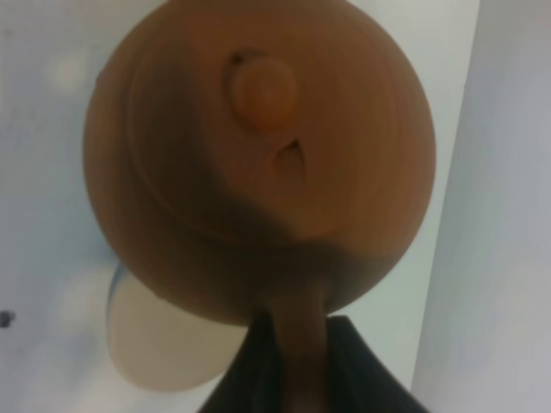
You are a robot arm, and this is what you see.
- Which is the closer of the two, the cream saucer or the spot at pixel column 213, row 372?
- The cream saucer.
